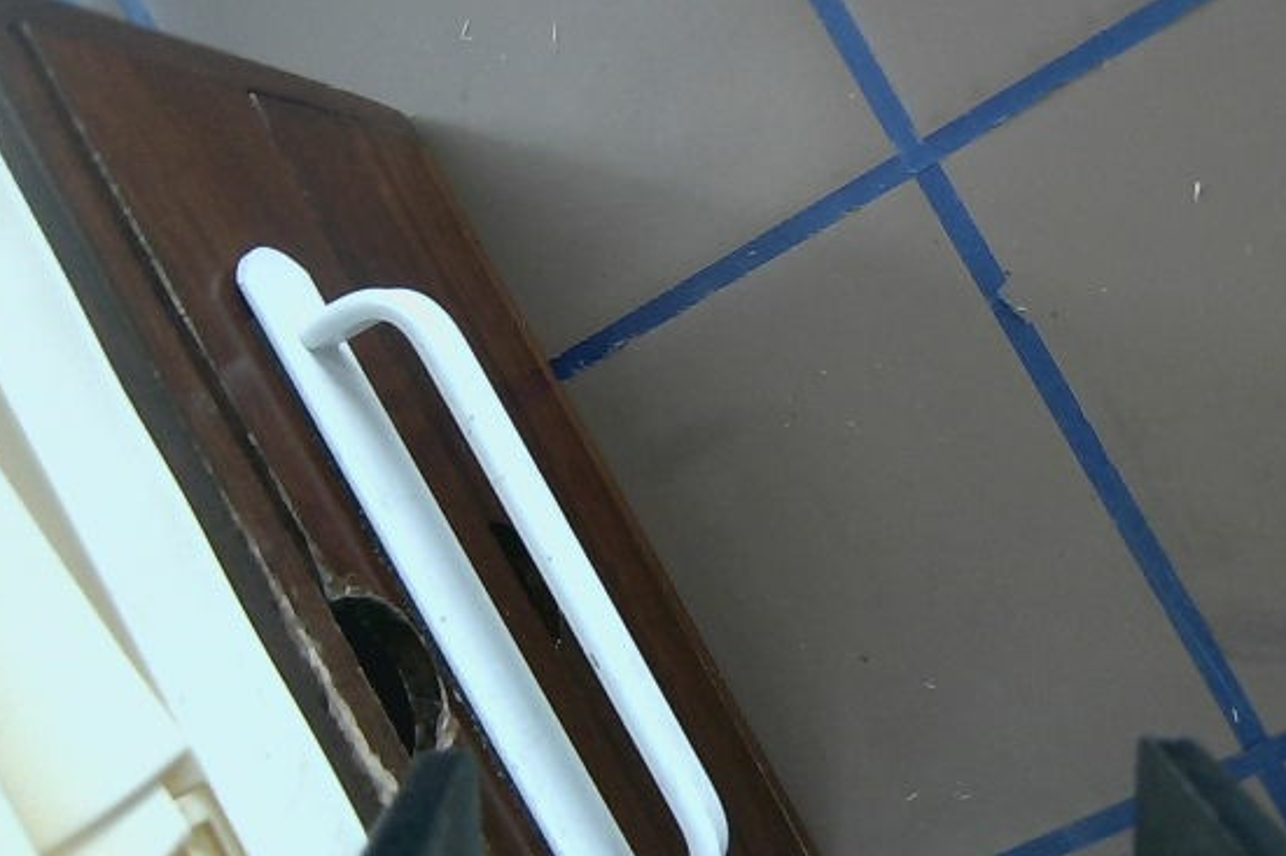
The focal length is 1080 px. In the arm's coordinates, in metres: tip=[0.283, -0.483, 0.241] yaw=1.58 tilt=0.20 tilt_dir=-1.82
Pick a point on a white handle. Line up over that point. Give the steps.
White handle: pixel (306, 330)
Going straight down, the gripper lands at: (880, 500)
Error right in the image ≈ -0.126 m
Error up in the image ≈ 0.065 m
Image right, in the arm's axes = (cos(yaw), sin(yaw)) = (cos(1.58), sin(1.58)) = (-0.009, 1.000)
Image up, in the arm's axes = (-sin(yaw), cos(yaw)) = (-1.000, -0.009)
Move = error right × image right + error up × image up = -0.126 × (-0.009, 1.000) + 0.065 × (-1.000, -0.009) = (-0.064, -0.127) m
New position = tip + move = (0.283, -0.483) + (-0.064, -0.127) = (0.219, -0.610) m
Distance to move = √((-0.064)² + (-0.127)²) = 0.142 m
Lined up to begin with (within 0.02 m)? 0.142 ≥ 0.02, so no
